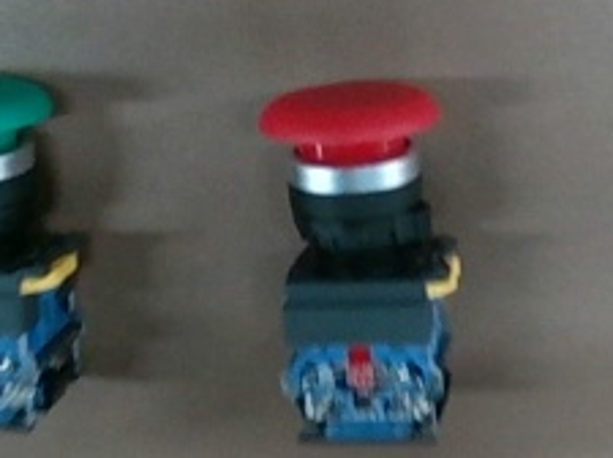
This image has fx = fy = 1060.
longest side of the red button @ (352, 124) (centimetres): 3.7
